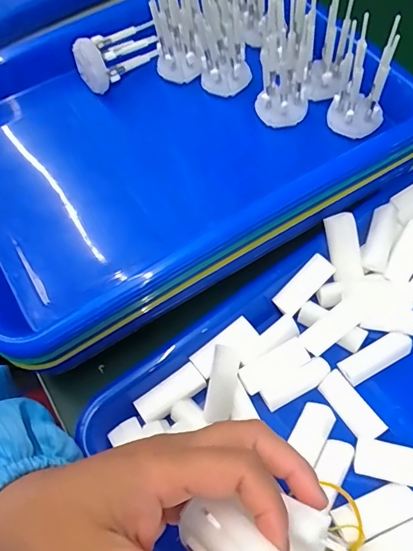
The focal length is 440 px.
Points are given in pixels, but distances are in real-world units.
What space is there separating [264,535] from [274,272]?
0.173m

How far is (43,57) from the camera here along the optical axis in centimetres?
37.4

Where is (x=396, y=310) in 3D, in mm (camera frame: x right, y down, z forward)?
(128, 24, 291)

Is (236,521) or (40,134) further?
(40,134)

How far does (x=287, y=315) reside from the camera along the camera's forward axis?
0.294 metres

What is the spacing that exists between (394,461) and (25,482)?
19.5 cm

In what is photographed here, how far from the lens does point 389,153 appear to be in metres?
0.300

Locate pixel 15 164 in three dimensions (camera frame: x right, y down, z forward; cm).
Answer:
(-15.0, -8.6, 36.7)

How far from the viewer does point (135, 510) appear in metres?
0.168

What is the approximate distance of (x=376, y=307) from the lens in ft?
0.965

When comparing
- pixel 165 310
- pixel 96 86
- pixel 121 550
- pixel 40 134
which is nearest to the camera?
pixel 121 550

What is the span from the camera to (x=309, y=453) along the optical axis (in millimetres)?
256

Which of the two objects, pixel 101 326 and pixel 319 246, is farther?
pixel 319 246

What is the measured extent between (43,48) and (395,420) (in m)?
0.378

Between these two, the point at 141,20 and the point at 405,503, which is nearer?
the point at 405,503

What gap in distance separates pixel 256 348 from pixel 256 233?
0.240 ft

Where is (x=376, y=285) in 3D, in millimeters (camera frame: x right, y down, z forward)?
(117, 8, 299)

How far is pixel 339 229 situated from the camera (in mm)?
302

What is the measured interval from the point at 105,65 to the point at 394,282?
0.275 metres

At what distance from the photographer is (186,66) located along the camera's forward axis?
0.368 metres

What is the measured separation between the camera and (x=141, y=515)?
0.169m

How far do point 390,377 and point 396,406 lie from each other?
0.019m

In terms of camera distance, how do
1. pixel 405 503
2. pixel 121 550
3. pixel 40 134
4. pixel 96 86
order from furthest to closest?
pixel 40 134
pixel 96 86
pixel 405 503
pixel 121 550
